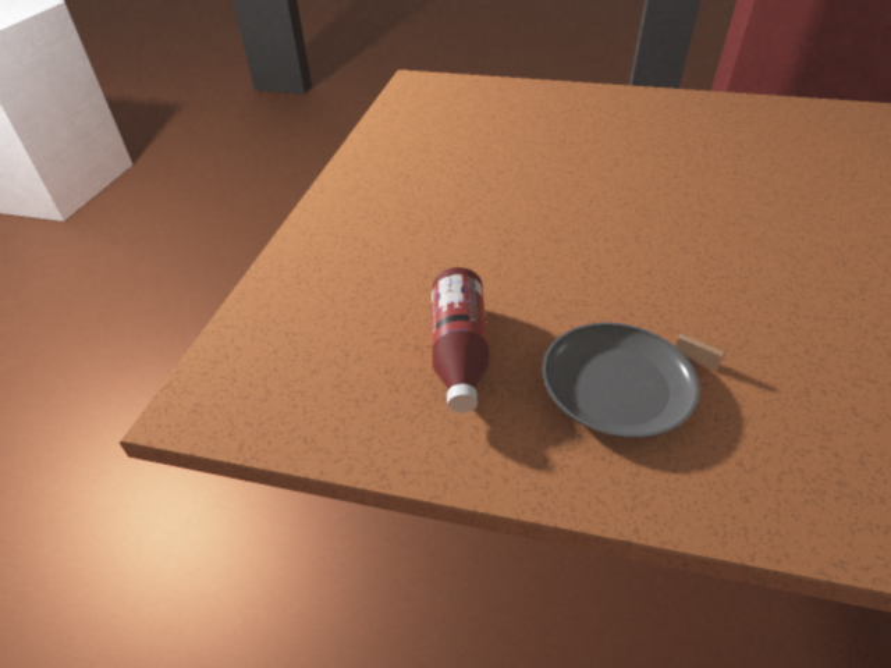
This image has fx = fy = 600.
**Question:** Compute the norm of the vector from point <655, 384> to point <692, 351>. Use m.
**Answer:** 0.065 m

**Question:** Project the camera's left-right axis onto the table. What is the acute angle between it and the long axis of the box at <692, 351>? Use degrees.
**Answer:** 38 degrees

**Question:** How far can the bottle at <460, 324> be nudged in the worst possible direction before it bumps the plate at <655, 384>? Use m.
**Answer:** 0.058 m

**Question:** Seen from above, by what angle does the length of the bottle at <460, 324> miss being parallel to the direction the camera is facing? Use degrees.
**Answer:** 0 degrees

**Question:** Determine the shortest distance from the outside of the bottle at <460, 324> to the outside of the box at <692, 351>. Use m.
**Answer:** 0.217 m

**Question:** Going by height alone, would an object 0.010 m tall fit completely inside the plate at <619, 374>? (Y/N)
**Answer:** Y

